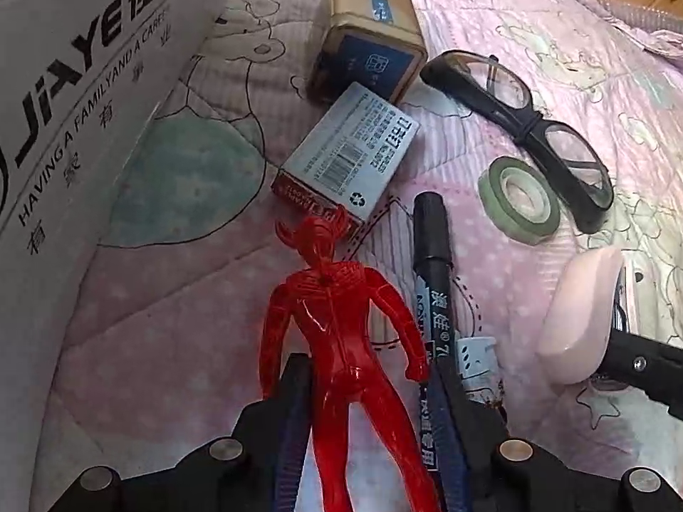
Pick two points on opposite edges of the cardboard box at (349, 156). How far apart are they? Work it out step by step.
True span ≈ 3.7 cm
Edges: (308, 133), (389, 180)
Span in the image = √((389 - 308)² + (180 - 133)²) = 94 px
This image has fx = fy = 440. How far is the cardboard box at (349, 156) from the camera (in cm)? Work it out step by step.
Distance from the camera = focal length · true span / span in the image = 440 · 3.7 / 94 = 17.3 cm
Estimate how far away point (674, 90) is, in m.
0.54
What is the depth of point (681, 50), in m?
0.54
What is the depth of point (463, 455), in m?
0.08
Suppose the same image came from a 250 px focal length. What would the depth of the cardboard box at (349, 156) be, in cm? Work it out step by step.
Distance from the camera = focal length · true span / span in the image = 250 · 3.7 / 94 = 9.8 cm
